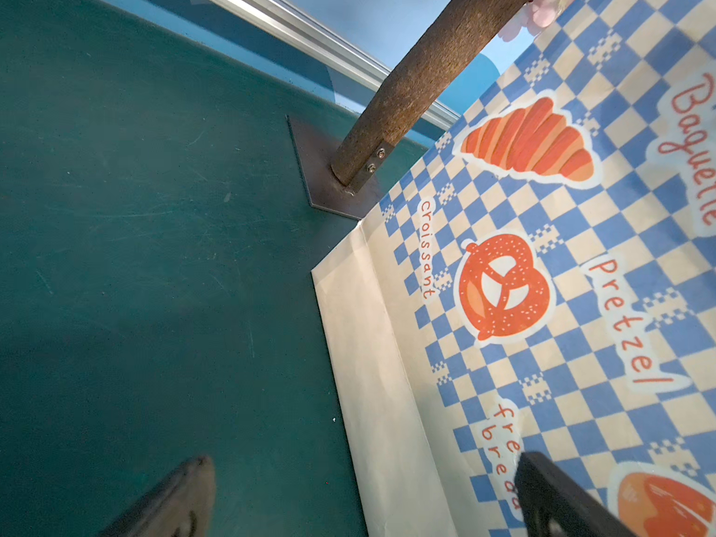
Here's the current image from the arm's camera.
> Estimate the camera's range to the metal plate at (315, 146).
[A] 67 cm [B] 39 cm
B
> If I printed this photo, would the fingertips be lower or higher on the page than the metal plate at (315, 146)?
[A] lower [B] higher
A
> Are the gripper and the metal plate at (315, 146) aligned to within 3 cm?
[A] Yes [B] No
B
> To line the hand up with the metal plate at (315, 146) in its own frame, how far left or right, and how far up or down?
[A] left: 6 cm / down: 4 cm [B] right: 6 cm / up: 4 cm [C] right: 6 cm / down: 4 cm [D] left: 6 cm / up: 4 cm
D
